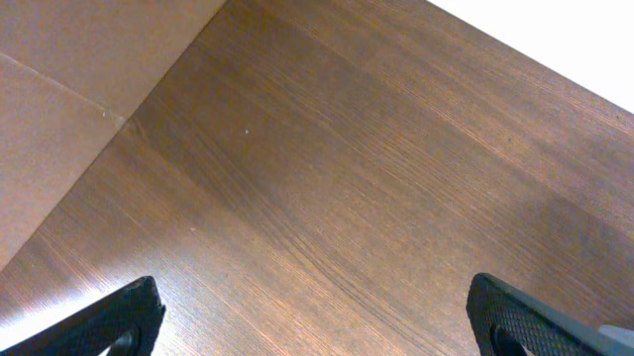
**Could you estimate how far the spot at pixel column 132, row 266 is from the camera? Use a full sentence.**
The camera depth at the spot at pixel column 132, row 266 is 44.9 cm.

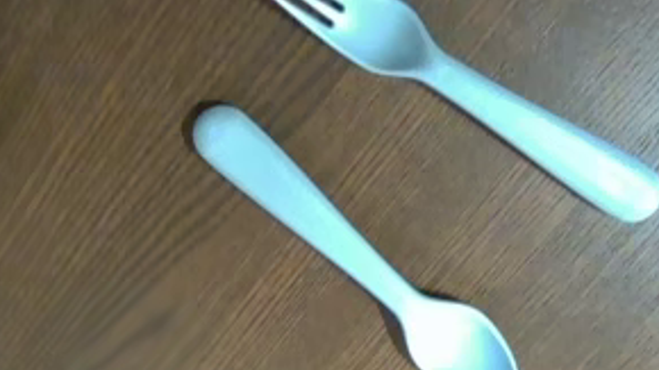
**Could you estimate how far the spot at pixel column 226, row 114 is from the camera? Use a full sentence.**
The camera depth at the spot at pixel column 226, row 114 is 26.5 cm.

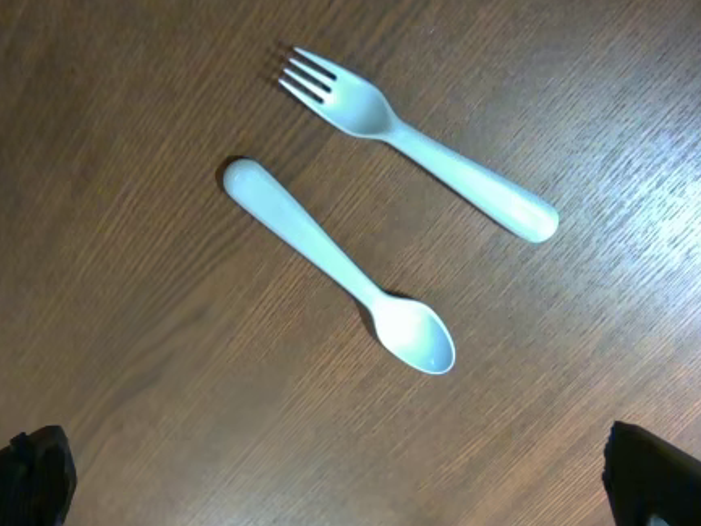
**Could you estimate how far the spot at pixel column 476, row 358 is from the camera? Use a full sentence.**
The camera depth at the spot at pixel column 476, row 358 is 31.1 cm.

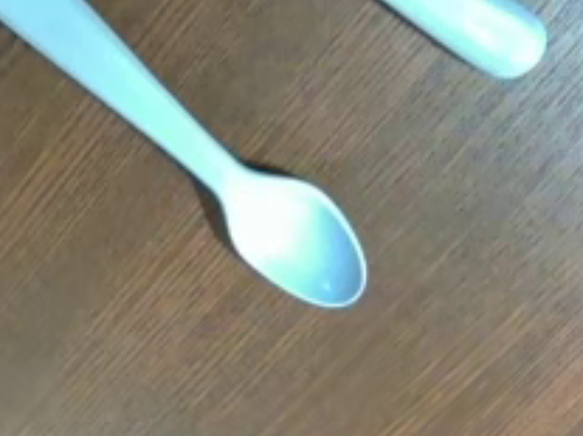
**Could you estimate how far the spot at pixel column 561, row 172 is from the camera? Use a full sentence.**
The camera depth at the spot at pixel column 561, row 172 is 31.3 cm.

